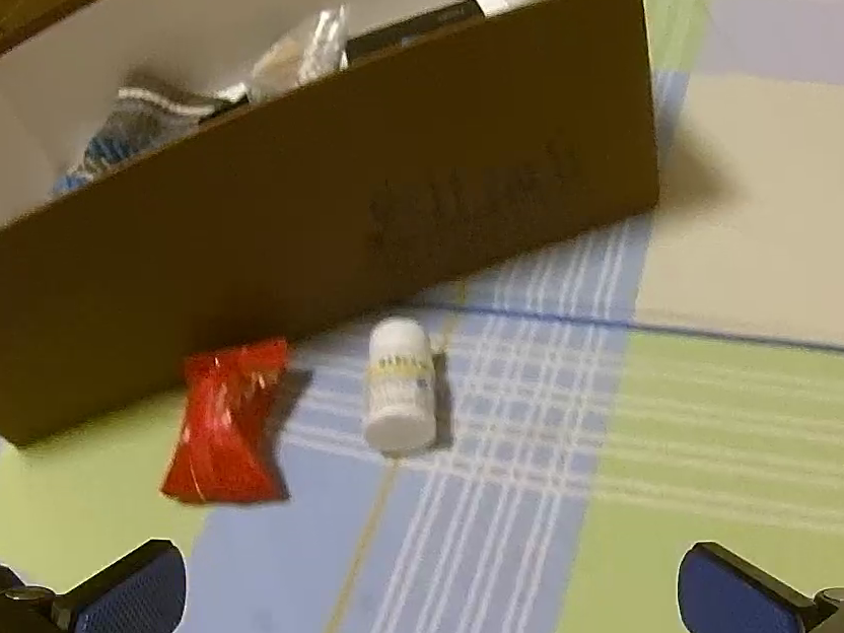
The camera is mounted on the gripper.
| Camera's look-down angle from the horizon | 49° |
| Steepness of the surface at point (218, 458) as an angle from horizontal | 40° |
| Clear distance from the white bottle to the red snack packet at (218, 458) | 3.9 centimeters |
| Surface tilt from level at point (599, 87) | 90° |
